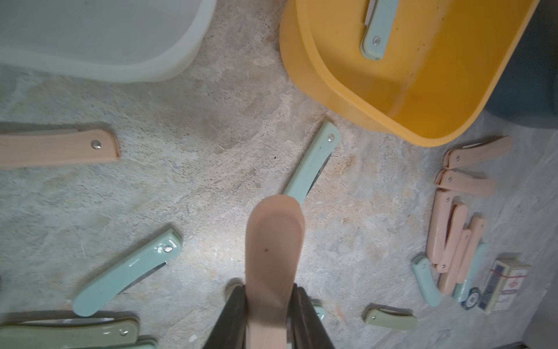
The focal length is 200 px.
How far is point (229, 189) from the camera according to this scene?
17.8 centimetres

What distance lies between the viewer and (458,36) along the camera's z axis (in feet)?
0.588

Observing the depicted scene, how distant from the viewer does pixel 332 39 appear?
0.549 ft

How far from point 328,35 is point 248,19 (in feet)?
0.223

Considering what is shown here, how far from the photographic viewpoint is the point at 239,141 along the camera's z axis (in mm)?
170

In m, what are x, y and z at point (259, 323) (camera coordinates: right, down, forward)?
(-0.005, 0.055, 0.082)

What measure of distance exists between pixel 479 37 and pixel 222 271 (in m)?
0.303

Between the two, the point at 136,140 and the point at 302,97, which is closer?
the point at 136,140

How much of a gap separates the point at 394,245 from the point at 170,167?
276 millimetres

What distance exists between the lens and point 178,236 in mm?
173

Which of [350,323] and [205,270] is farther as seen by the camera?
[350,323]

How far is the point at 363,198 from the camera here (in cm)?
22.2

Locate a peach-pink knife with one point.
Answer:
(273, 242)

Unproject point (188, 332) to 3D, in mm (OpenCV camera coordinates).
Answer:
(-87, 145, 202)

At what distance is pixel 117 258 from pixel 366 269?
0.271m

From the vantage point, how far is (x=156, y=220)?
16.8 centimetres

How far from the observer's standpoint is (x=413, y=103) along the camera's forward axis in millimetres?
196

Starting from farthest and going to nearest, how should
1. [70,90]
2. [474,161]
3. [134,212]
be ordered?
1. [474,161]
2. [134,212]
3. [70,90]
